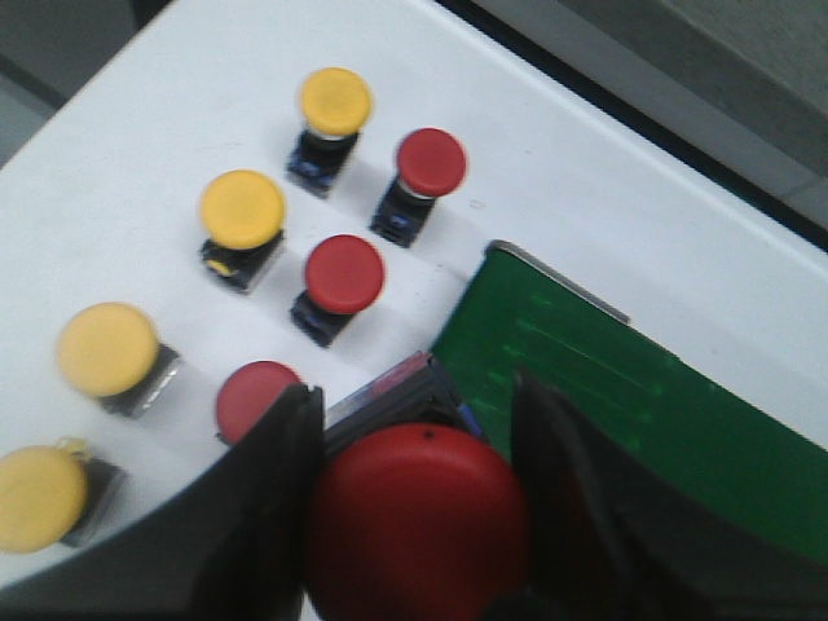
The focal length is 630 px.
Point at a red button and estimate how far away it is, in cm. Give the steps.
Location: (419, 523)
Opposite edges: (311, 522), (525, 522)
Size in pixels = 525 − 311 = 214 px
Actual size ≈ 3.6 cm
Distance from the camera = focal length × actual size ÷ size in pixels = 630 × 3.6 ÷ 214 = 10.6 cm
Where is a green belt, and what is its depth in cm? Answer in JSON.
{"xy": [621, 403], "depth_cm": 31.0}
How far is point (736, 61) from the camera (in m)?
0.364
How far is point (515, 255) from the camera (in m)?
0.320
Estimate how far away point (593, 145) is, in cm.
43.9
